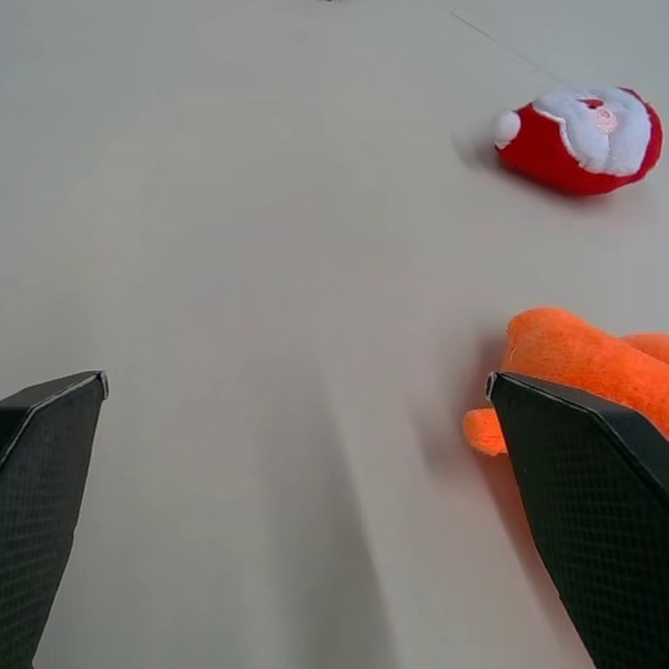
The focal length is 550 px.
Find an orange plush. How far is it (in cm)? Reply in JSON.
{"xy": [659, 375], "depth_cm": 15.0}
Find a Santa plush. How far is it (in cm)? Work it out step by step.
Position in the image: (580, 140)
Edge pixels: (495, 141), (661, 141)
Size in pixels = 661 − 495 = 166 px
True size ≈ 7.3 cm
Depth = focal length × true size / size in pixels = 550 × 7.3 / 166 = 24.2 cm
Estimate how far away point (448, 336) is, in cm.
19.6
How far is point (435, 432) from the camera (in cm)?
17.0
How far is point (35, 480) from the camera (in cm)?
7.1
